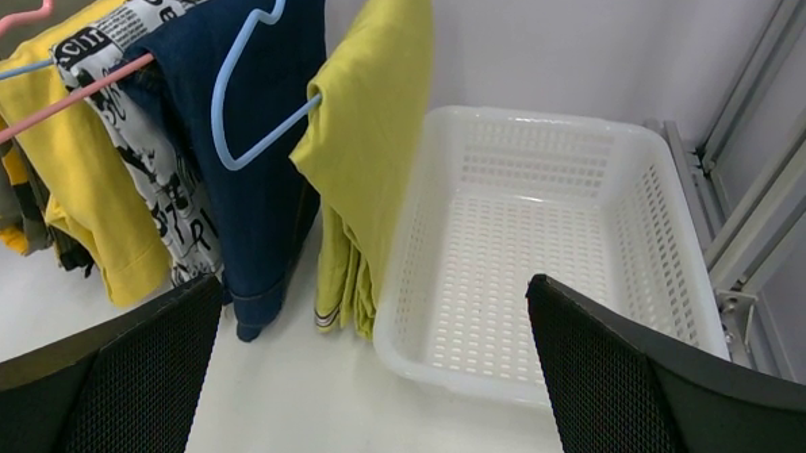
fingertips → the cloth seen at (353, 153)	0.164 meters.
